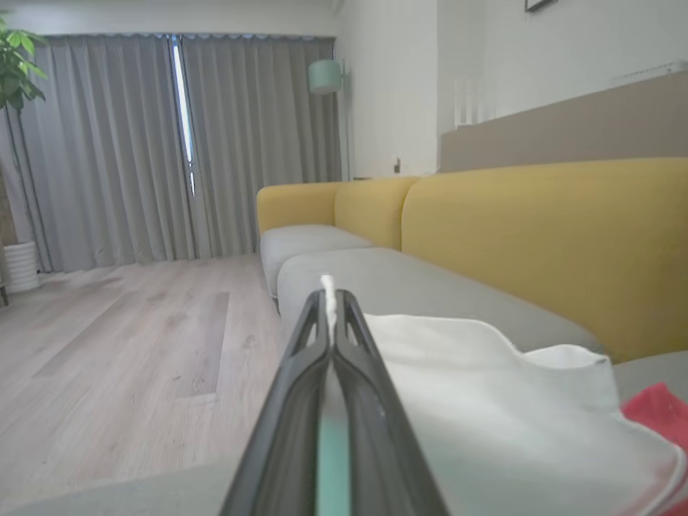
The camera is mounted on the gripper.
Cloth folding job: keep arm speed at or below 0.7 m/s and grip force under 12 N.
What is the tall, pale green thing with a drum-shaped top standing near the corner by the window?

A floor lamp

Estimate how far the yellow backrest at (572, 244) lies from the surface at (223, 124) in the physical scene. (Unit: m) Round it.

3.3 meters

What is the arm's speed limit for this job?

0.7 m/s

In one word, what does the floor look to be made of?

Wood

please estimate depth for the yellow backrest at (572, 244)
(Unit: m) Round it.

0.8 meters

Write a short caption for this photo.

Gripper holding white cloth in a living room

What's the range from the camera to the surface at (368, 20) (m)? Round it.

2.6 meters

